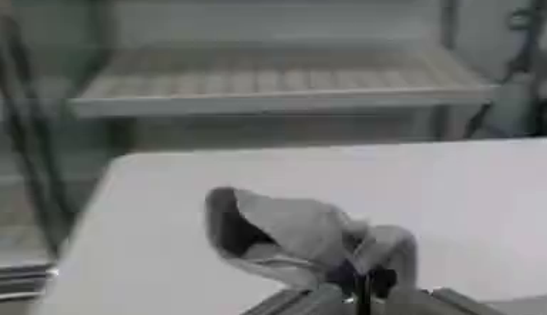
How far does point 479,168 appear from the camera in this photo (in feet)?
1.860

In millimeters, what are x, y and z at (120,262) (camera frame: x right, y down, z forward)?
(-136, 95, 444)

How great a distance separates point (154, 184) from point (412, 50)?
91.9cm

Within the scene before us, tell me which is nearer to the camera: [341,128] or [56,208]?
[56,208]

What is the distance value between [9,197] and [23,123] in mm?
525

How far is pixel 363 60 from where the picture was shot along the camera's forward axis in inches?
46.60

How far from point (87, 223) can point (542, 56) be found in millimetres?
847

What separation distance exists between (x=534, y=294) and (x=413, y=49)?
0.991m

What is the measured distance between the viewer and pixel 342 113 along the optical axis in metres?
1.368

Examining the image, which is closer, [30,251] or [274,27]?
[30,251]

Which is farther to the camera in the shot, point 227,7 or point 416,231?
point 227,7

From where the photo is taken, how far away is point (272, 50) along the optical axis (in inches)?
49.22

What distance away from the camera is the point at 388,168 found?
0.573 metres

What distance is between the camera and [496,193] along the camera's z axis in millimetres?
517

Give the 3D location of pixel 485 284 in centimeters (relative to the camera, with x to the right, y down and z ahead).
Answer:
(18.6, 11.2, 39.1)

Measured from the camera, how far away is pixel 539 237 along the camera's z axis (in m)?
0.446

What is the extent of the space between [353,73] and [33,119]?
0.664 meters

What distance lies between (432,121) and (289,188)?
984 millimetres

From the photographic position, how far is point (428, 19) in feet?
4.219

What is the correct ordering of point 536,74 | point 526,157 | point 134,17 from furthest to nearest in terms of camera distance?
point 134,17 > point 536,74 > point 526,157

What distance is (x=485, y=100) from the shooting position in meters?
1.002

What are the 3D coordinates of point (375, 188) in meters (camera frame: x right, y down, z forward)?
(0.119, 0.036, 0.534)

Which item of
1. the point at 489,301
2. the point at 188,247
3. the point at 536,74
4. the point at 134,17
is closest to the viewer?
the point at 489,301
